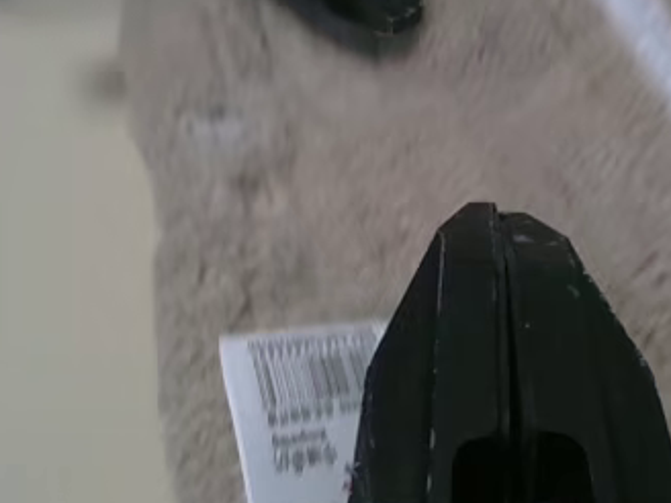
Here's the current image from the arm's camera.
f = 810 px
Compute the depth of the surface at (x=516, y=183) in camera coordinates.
157 millimeters
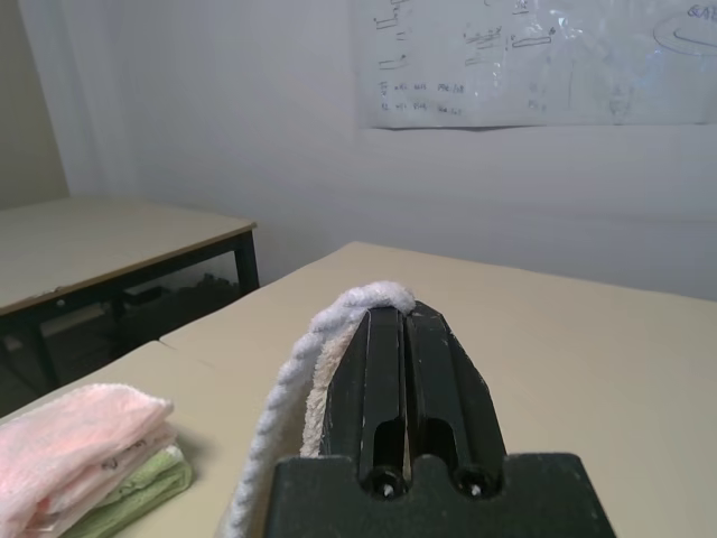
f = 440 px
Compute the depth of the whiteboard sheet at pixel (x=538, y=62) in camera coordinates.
1067 millimeters
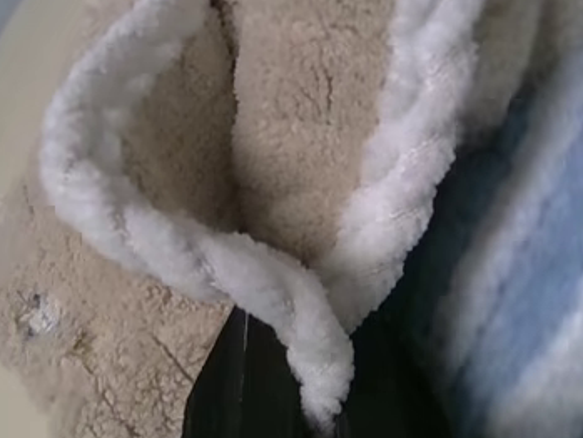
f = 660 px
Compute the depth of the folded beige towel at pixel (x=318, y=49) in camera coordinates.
108 millimeters
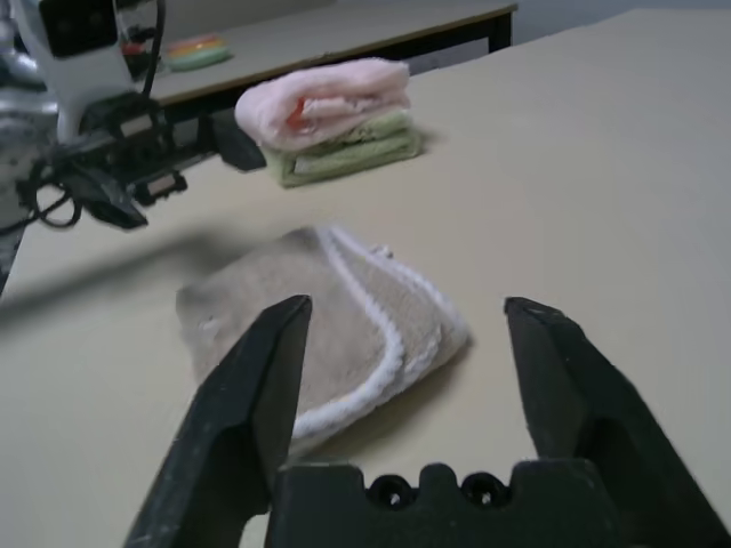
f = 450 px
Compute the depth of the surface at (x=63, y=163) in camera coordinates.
290 millimeters
